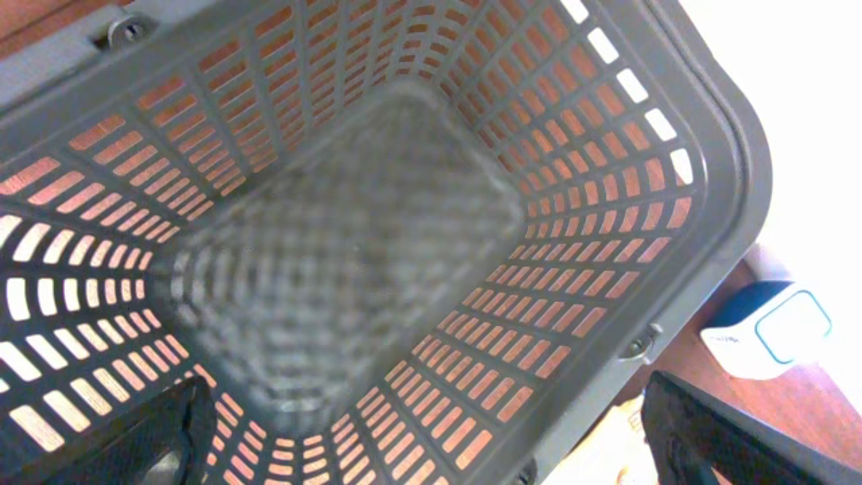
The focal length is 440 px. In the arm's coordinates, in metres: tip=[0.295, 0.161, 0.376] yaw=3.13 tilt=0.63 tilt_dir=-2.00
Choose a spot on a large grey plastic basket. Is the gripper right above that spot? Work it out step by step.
Large grey plastic basket: at (387, 209)
Where the gripper would land: (330, 315)
Gap right in the picture ~ 0.055 m
Gap up in the picture ~ 0.112 m
Picture right, in the arm's axes = (cos(yaw), sin(yaw)) = (cos(3.13), sin(3.13)) = (-1.000, 0.012)
Picture up, in the arm's axes = (-sin(yaw), cos(yaw)) = (-0.012, -1.000)
Move = gap right * picture right + gap up * picture up = 0.055 * (-1.000, 0.012) + 0.112 * (-0.012, -1.000) = (-0.056, -0.111) m
Target = tip + move = (0.295, 0.161) + (-0.056, -0.111) = (0.239, 0.050) m
Distance to move = sqrt((-0.056)**2 + (-0.111)**2) = 0.124 m
Lined up (within 0.02 m)? 0.124 >= 0.02, so no
